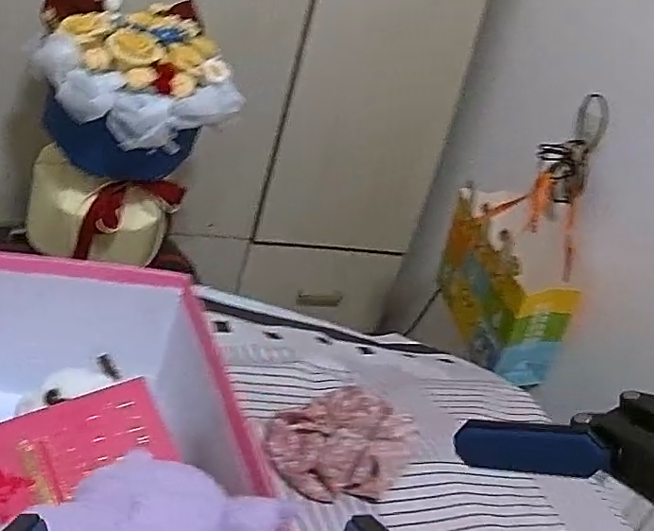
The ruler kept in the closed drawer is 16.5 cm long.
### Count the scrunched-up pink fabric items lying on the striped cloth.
There is one scrunched-up pink fabric item on the striped cloth.

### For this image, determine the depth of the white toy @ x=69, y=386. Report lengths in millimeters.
372

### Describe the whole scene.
A pink-edged box holding a purple plush and a pink-red card sits on a striped cloth, next to a crumpled pink fabric item. Behind it are a bouquet of mostly yellow flowers above a cream round container with a red ribbon, and pale cabinet doors. A colorful bag and some orange straps hang by the wall on the right.

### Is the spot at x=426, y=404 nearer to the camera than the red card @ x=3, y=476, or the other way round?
red card @ x=3, y=476

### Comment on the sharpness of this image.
Somewhat soft and blurry.

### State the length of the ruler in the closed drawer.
16.5 cm

